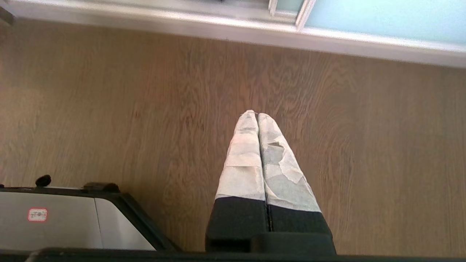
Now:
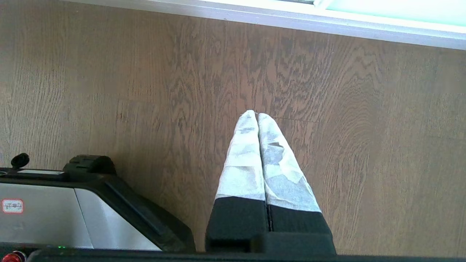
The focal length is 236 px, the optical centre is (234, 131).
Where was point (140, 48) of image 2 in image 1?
[157, 60]
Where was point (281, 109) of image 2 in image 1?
[275, 109]
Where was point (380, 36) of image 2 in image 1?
[350, 51]
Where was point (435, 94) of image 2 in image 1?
[402, 97]
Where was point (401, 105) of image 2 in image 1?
[376, 106]
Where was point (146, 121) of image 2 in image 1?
[157, 119]
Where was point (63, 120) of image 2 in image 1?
[85, 118]
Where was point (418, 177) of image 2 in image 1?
[401, 169]
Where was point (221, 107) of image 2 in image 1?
[223, 107]
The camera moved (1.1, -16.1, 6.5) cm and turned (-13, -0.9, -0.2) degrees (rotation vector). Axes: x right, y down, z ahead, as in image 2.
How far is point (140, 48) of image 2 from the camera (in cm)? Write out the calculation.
Match in image 1: (157, 60)
Lens distortion: small
With the camera's turn undone = (157, 60) rotated by (13, 0.9, 0.2) degrees = (154, -4)
Shift in y = -4 − 48 = -52 px
Pixels from centre = -4 − 131 = -135 px
Depth = (focal length × move down − pixels from centre × move ahead) ÷ shift = (236 × (-16.1) − (-135) × 6.5) ÷ (-52) = (-3799.6 − (-877.5)) ÷ (-52) = -2922.1 ÷ (-52) = 56.2 cm
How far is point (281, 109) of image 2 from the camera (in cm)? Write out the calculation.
Match in image 1: (275, 109)
Lens distortion: small
With the camera's turn undone = (275, 109) rotated by (13, 0.9, 0.2) degrees = (281, 53)
Shift in y = 53 − 109 = -56 px
Pixels from centre = 53 − 131 = -78 px
Depth = (focal length × move down − pixels from centre × move ahead) ÷ shift = (236 × (-16.1) − (-78) × 6.5) ÷ (-56) = (-3799.6 − (-507)) ÷ (-56) = -3292.6 ÷ (-56) = 58.8 cm
